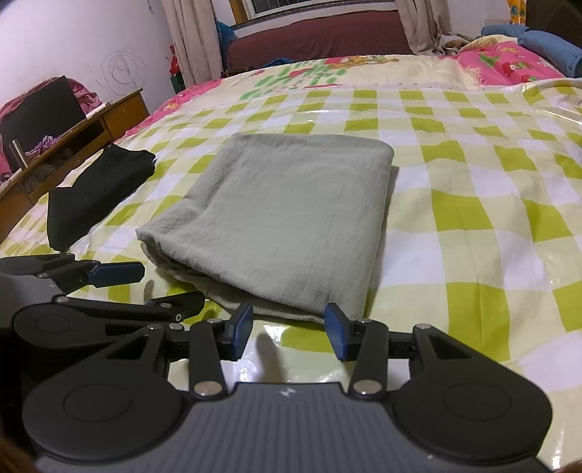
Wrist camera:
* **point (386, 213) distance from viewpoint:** 23.1 cm
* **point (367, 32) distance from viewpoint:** 154.9 cm
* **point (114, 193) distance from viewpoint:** 40.1 cm
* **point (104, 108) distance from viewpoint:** 123.1 cm
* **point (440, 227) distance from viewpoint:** 20.5 cm
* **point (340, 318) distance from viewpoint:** 10.9 cm
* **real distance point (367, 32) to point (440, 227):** 214.7 cm
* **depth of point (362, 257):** 17.9 cm
